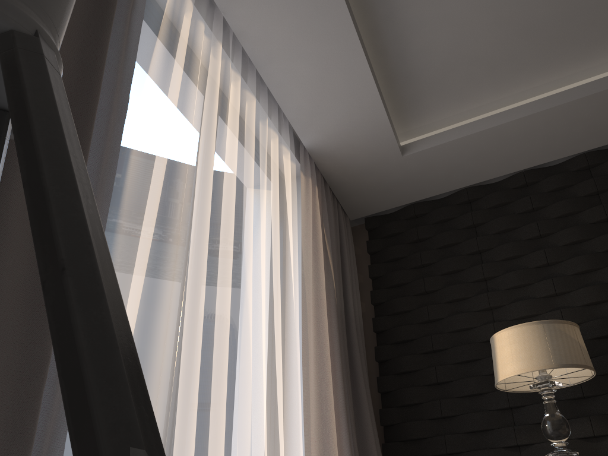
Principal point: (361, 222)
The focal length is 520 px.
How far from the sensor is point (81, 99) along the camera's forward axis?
1229 mm

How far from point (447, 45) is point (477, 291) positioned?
1.52 meters

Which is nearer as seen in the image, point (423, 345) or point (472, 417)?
point (472, 417)

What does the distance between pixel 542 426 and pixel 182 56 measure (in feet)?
7.15

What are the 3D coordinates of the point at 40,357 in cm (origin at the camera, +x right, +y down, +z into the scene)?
(-56, 23, 91)

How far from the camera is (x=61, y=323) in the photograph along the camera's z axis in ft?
0.71

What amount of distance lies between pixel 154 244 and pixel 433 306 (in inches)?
84.8

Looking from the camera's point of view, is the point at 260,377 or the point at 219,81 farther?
the point at 219,81

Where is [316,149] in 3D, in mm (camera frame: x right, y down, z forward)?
(-280, -452, 3240)

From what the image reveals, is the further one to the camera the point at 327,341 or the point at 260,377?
the point at 327,341

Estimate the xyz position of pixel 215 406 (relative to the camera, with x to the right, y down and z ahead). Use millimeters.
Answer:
(-469, 590, 1680)

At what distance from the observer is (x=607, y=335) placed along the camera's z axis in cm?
289

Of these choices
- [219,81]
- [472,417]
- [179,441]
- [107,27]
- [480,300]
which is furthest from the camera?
[480,300]

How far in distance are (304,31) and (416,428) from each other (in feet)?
7.56

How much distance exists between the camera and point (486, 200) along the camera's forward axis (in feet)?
11.8

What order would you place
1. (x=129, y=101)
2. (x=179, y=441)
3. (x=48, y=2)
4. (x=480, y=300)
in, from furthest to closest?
(x=480, y=300) > (x=129, y=101) > (x=179, y=441) > (x=48, y=2)

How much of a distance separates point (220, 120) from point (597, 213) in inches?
91.2

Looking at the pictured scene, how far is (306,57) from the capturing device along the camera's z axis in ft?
8.55

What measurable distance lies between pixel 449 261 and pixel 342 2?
182cm

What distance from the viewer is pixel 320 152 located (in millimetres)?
3270

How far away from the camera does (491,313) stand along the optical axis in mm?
3267

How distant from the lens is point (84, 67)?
4.21 feet

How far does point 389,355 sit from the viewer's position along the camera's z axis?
3.41 meters
